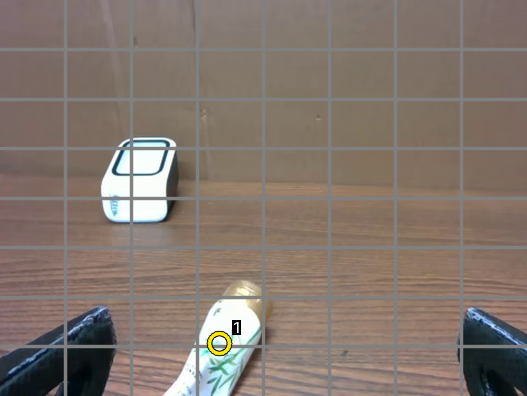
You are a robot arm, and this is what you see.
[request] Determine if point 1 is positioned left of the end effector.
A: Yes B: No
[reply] A: Yes
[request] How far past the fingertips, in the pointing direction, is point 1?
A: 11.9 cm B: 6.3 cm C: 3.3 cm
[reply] A: 11.9 cm
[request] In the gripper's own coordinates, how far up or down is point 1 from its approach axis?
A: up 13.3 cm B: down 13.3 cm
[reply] B: down 13.3 cm
